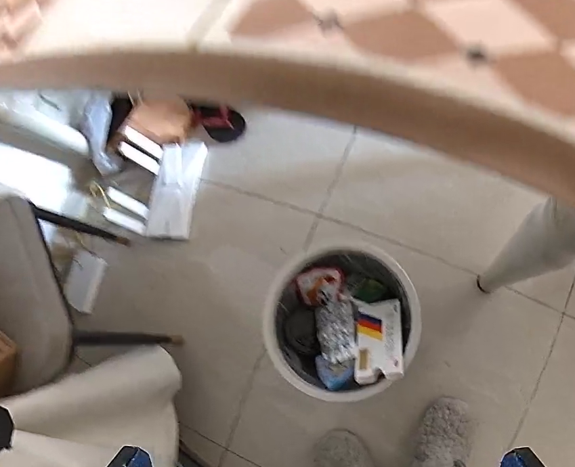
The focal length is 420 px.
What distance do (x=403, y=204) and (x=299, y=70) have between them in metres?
0.751

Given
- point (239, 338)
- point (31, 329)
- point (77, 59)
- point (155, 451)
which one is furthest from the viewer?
point (239, 338)

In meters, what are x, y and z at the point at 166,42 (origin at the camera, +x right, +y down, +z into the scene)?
(-0.083, -0.134, 0.257)

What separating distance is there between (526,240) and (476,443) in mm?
539

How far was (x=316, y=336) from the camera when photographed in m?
0.704

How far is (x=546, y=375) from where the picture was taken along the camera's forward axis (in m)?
0.723

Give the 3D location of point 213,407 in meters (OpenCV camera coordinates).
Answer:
(-0.188, 0.414, 0.940)

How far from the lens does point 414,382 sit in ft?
2.667

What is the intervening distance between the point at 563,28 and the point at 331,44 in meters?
0.132

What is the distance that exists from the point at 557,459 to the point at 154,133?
1270mm

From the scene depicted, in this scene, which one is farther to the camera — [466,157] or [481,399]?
[481,399]

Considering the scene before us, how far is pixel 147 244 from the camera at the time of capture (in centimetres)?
112.0

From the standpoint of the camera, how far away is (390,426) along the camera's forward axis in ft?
2.633

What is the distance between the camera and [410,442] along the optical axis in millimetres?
778

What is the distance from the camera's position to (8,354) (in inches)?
22.93

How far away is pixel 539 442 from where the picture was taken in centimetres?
68.6

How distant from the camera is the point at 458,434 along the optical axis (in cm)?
72.3

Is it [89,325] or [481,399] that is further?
[89,325]

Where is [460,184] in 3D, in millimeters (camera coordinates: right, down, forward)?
(388, -126, 897)

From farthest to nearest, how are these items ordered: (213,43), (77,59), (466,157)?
(77,59) → (213,43) → (466,157)

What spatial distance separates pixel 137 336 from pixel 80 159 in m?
0.589

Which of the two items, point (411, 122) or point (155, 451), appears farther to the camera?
point (155, 451)

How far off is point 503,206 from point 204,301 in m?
0.744
